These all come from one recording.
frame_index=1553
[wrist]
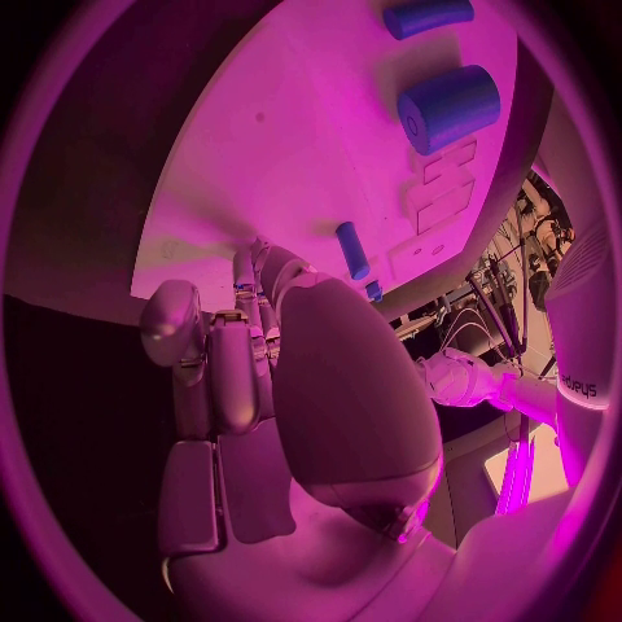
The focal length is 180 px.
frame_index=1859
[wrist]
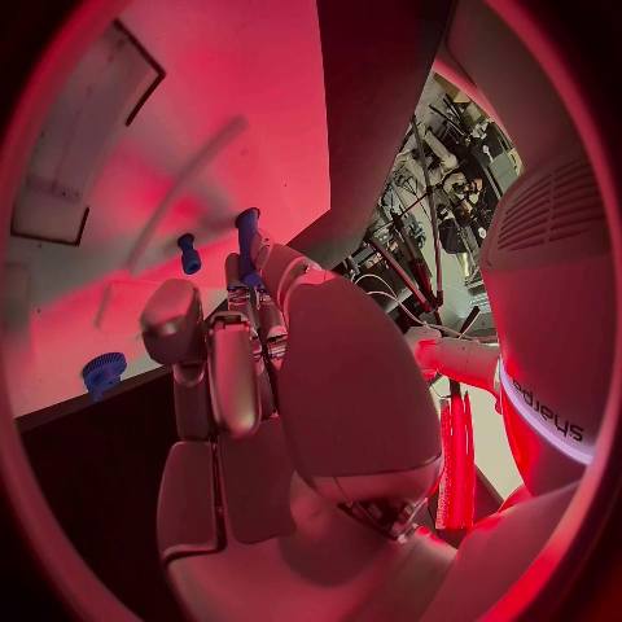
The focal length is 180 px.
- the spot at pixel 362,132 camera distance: 0.126 metres
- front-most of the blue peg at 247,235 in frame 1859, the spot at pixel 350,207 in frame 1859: The blue peg at 247,235 in frame 1859
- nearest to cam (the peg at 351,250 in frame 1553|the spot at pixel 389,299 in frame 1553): The peg at 351,250 in frame 1553
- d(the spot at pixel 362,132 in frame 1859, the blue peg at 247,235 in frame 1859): 0.131 metres
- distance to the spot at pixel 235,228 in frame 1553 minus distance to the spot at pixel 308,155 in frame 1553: 0.032 metres
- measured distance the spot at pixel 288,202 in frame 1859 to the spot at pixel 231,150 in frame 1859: 0.084 metres
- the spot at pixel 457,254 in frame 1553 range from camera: 0.287 metres
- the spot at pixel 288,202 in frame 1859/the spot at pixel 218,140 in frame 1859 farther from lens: The spot at pixel 288,202 in frame 1859
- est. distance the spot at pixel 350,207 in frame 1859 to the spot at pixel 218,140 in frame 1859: 0.242 metres
